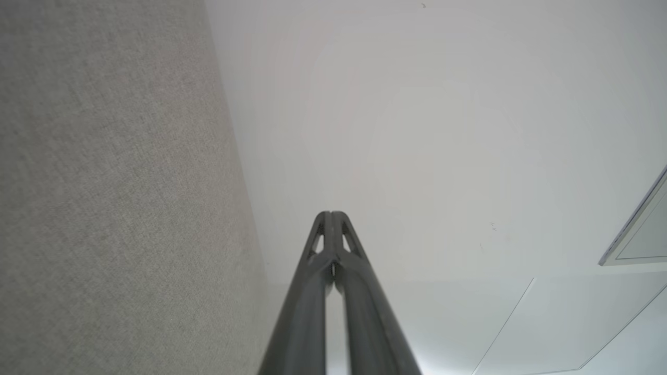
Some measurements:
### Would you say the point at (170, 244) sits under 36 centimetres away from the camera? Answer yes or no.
yes

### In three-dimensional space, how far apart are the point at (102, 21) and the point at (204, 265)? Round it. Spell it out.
twenty-three centimetres

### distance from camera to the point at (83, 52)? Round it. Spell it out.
fifteen centimetres

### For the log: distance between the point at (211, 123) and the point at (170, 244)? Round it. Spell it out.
fifteen centimetres

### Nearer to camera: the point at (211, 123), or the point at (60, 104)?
the point at (60, 104)

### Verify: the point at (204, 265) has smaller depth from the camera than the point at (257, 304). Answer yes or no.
yes

